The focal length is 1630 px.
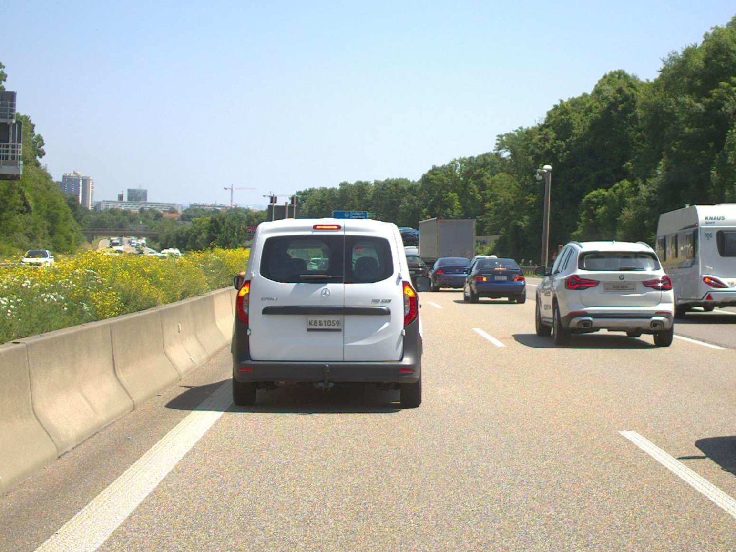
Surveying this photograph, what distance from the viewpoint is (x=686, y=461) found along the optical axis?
1188 cm

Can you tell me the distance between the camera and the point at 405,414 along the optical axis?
15.1 meters

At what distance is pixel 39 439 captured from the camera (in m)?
11.0

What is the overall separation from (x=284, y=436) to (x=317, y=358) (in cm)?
142

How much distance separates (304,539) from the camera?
333 inches

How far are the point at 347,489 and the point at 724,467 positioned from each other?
2895mm

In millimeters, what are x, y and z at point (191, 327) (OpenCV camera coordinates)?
(-2128, 622, 19728)

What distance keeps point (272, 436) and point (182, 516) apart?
389 centimetres

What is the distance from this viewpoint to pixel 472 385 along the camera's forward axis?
60.3 feet

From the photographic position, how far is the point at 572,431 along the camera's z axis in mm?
13786

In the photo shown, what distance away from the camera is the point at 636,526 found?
900 centimetres

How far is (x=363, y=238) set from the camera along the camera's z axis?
14553mm

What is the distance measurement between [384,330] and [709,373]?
7.29 metres

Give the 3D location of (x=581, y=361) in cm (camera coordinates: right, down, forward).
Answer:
(293, 116, 2236)

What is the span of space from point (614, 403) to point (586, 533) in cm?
766

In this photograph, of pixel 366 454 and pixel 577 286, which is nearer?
pixel 366 454

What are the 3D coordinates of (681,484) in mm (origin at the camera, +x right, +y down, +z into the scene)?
(2074, 1368, 10761)

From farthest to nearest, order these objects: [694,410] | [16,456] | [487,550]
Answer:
1. [694,410]
2. [16,456]
3. [487,550]

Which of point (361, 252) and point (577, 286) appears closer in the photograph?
point (361, 252)

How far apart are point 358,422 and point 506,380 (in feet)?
17.1

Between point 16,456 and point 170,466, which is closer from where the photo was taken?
point 16,456

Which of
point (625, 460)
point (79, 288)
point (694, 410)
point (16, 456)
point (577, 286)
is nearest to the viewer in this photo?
point (16, 456)

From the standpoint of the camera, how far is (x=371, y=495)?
10.1m
